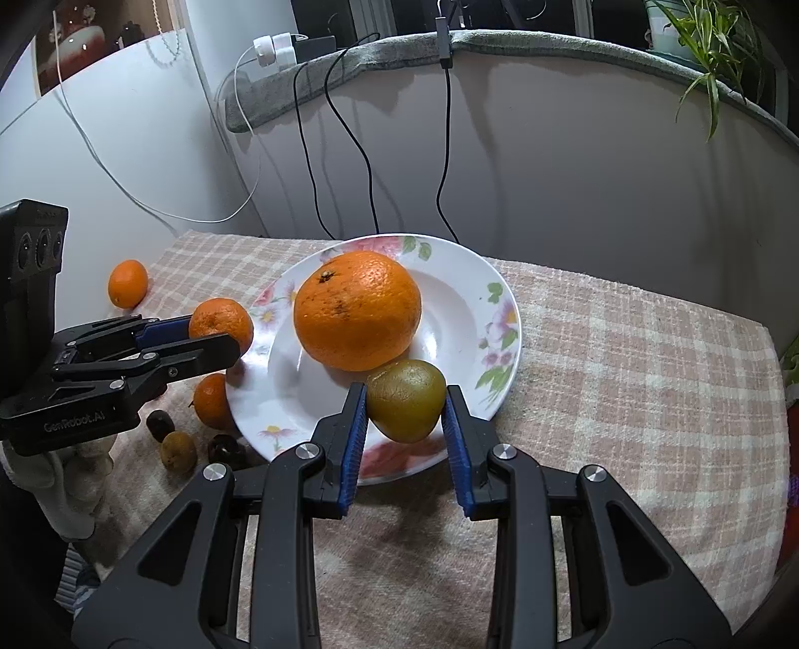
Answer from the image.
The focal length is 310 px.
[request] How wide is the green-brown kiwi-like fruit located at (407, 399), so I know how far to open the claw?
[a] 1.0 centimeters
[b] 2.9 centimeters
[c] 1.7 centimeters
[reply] b
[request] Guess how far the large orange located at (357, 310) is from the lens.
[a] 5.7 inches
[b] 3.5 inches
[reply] a
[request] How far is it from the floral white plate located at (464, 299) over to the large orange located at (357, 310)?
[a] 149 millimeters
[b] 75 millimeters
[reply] b
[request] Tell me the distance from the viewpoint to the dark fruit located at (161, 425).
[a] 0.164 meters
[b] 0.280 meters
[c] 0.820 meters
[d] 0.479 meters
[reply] a
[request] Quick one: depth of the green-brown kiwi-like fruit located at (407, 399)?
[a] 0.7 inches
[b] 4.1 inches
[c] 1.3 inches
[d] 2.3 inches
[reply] b
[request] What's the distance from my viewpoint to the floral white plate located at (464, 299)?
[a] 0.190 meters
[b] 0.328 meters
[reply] a
